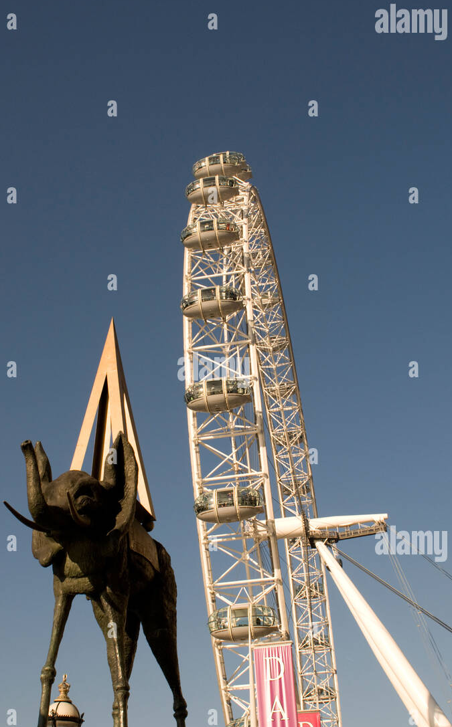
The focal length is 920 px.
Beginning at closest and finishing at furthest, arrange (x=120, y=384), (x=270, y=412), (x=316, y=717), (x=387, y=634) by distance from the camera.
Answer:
(x=120, y=384), (x=387, y=634), (x=316, y=717), (x=270, y=412)

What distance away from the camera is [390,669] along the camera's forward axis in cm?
2321

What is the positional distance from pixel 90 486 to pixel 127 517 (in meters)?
0.47

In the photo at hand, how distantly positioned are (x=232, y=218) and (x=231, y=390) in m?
9.67

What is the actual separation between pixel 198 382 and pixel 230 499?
191 inches

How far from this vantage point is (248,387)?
36.6 metres

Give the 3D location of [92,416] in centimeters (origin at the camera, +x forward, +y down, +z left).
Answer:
(1034, 60, 151)

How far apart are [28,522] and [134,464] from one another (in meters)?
1.21

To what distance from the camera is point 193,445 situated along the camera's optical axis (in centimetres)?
3875

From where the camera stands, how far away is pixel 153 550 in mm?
9666

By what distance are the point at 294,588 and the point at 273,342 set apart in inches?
502

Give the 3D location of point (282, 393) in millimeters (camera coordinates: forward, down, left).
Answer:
(45268, 1492, -2811)

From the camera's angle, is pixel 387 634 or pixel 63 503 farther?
pixel 387 634

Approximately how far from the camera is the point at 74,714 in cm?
982

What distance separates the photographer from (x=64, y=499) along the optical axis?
8.50 meters

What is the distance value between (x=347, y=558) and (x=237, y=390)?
777cm

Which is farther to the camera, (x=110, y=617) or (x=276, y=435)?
(x=276, y=435)

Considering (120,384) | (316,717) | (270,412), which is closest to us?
(120,384)

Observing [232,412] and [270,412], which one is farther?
[270,412]

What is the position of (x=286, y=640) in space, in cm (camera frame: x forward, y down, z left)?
(3515, 1075, -237)

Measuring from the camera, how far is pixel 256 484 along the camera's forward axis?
120ft

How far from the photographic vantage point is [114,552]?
856cm

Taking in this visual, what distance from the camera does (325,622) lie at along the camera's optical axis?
147 ft
